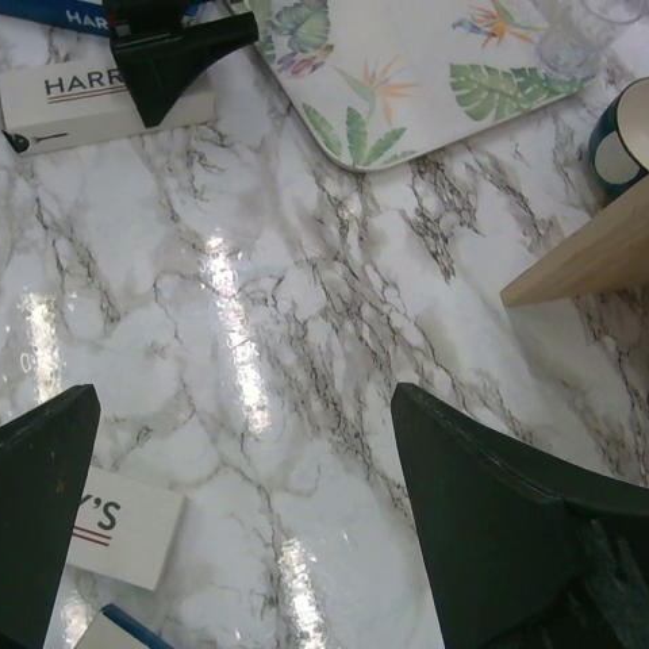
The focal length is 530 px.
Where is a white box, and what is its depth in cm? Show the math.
Location: (66, 104)
Endpoints: (97, 56), (112, 138)
Apparent size = √((112 − 97)² + (138 − 56)²) = 83 px
True size ≈ 6.6 cm
Depth = focal length × true size ÷ apparent size = 530 × 6.6 ÷ 83 = 42.1 cm
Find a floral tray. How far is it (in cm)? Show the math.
Location: (391, 80)
Endpoints: (283, 85), (579, 85)
Apparent size = 579 − 283 = 296 px
True size ≈ 28.3 cm
Depth = focal length × true size ÷ apparent size = 530 × 28.3 ÷ 296 = 50.7 cm
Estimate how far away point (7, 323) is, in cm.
38.5
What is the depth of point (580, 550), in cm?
6.2
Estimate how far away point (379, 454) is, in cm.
37.5
